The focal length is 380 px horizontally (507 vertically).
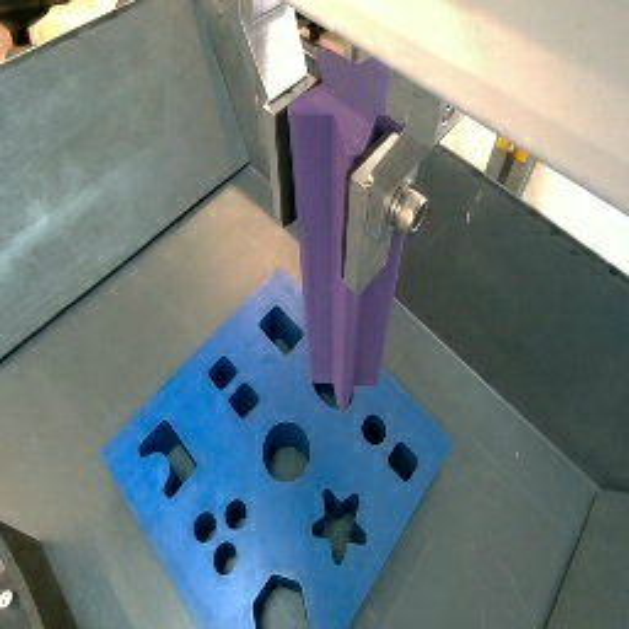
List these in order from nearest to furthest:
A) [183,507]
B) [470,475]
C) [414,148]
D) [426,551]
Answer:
1. [414,148]
2. [183,507]
3. [426,551]
4. [470,475]

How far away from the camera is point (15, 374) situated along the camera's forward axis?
42.8 centimetres

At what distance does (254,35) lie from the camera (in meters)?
0.120

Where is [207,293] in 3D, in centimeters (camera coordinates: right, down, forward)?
(-12.5, -1.9, 48.2)

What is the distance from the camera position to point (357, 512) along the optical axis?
325mm

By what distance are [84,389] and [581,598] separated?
50.4 centimetres

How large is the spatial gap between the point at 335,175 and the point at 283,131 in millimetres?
22

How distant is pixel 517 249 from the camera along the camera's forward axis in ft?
1.102

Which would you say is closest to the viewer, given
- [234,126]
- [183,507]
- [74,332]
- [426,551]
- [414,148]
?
[414,148]

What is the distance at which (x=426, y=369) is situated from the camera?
1.446 feet

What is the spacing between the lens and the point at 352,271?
13.4 cm

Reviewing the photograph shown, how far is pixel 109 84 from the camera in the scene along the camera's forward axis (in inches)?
18.98

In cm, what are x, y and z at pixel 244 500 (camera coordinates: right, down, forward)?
(-5.4, 12.0, 32.8)

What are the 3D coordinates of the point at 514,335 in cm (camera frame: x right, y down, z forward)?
(20.6, 1.6, 37.9)

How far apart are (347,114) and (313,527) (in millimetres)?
273

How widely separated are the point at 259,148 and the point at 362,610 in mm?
453

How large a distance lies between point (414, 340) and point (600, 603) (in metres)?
0.240

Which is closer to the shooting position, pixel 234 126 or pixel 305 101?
pixel 305 101

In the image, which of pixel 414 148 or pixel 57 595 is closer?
pixel 414 148

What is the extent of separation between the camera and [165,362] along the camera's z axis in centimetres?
43.8

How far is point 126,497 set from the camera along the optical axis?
1.071 feet

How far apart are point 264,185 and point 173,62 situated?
0.173 m

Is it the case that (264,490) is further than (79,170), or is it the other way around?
(79,170)
